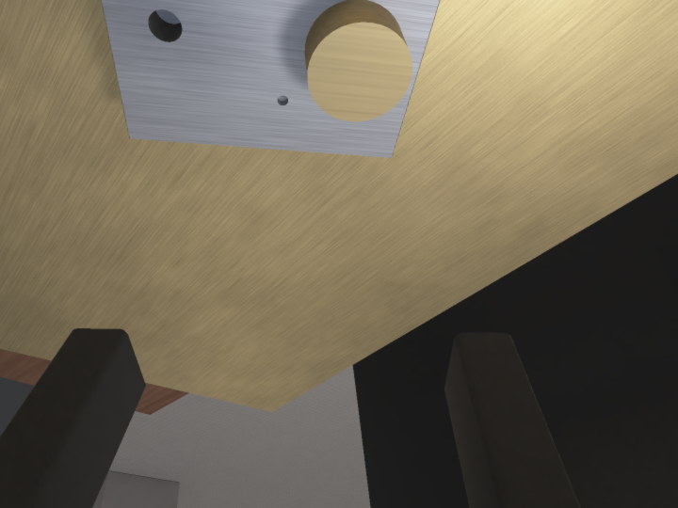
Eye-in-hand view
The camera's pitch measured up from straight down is 50°.
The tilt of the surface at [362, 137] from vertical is 90°.
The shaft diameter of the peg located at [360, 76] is 0.03 m.
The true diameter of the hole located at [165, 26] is 0.01 m.
